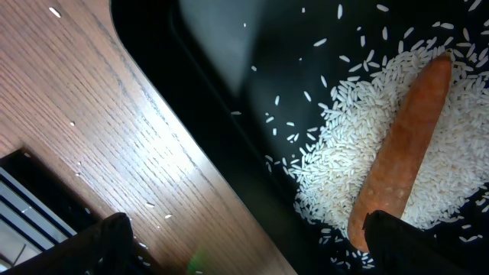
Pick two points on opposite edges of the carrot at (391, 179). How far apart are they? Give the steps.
Physical size ~ 12.7 cm
Edge pixels: (358, 249), (449, 59)
Size in pixels = sqrt((449 - 358)**2 + (249 - 59)**2) = 211 px
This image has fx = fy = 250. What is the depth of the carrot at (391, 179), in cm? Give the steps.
Depth = focal length * physical size / size in pixels = 250 * 12.7 / 211 = 15.0 cm
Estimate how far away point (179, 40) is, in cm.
14.3
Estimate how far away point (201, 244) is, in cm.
22.1
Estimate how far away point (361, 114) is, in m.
0.149
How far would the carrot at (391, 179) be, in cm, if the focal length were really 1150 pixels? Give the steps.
Depth = focal length * physical size / size in pixels = 1150 * 12.7 / 211 = 69.2 cm
